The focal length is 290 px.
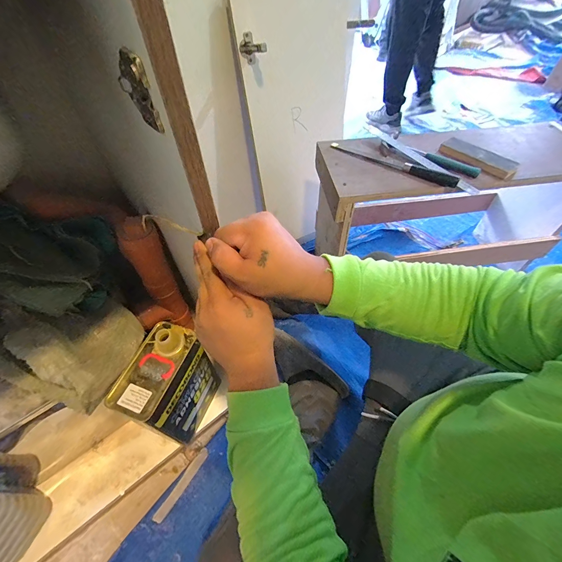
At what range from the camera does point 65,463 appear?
62.4cm

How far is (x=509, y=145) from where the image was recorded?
2.394 ft

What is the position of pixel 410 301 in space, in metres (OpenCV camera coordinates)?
(0.143, 0.023, 0.317)

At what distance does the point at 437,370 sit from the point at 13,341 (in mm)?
759

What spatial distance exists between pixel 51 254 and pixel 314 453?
738 millimetres

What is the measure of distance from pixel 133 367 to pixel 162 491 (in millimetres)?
394

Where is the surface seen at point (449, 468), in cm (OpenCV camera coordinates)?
(15.3, 17.1, 26.1)

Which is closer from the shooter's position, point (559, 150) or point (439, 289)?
point (439, 289)

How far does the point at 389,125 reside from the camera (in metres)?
1.775

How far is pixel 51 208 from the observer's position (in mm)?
586

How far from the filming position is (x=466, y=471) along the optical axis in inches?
9.49

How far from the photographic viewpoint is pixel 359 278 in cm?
30.4

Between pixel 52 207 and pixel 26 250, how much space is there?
10.2 cm

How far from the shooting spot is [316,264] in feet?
0.996

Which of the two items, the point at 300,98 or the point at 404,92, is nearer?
the point at 300,98

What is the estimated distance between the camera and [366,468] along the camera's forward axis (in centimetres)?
45.3

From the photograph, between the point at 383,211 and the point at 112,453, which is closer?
the point at 112,453

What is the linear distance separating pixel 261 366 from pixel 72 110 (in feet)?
2.173

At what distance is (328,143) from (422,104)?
133.1 centimetres

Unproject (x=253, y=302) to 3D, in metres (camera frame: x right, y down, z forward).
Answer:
(-0.029, 0.022, 0.302)

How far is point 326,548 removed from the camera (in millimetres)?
269

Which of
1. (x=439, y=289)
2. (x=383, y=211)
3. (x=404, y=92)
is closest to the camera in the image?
(x=439, y=289)

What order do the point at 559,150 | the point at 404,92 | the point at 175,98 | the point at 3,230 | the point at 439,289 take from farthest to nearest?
1. the point at 404,92
2. the point at 559,150
3. the point at 3,230
4. the point at 439,289
5. the point at 175,98
